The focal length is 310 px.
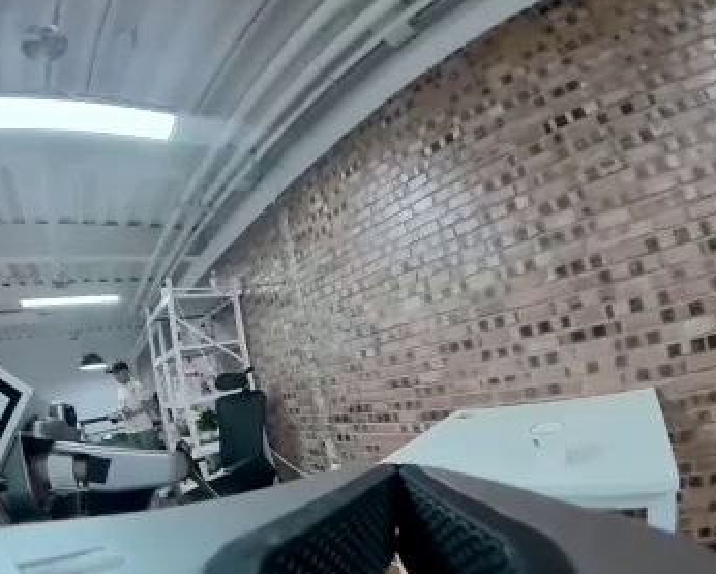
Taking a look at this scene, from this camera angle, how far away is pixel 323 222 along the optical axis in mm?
1908

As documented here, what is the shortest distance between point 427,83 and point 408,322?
1.177 metres

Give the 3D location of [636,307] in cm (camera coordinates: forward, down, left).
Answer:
(78.8, 5.3, -90.7)

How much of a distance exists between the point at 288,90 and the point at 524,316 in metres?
1.602

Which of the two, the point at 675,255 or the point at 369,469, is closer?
the point at 369,469

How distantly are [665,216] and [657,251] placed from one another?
0.122 metres

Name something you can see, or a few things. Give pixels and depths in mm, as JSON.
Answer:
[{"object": "cup", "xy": [545, 434], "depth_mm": 559}]

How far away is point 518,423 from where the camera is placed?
89.3 centimetres

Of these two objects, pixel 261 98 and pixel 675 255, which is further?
pixel 261 98

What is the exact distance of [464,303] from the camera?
125.5 centimetres

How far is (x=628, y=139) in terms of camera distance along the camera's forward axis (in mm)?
793

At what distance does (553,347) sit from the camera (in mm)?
986

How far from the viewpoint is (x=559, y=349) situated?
0.971 meters

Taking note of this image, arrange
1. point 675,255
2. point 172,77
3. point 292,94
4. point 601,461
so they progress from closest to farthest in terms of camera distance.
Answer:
point 601,461
point 675,255
point 292,94
point 172,77

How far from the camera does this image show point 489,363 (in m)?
1.167

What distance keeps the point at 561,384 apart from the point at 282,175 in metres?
2.172

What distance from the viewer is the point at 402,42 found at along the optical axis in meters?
1.479

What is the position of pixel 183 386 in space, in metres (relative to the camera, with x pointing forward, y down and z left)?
(2.158, 0.716, 1.323)
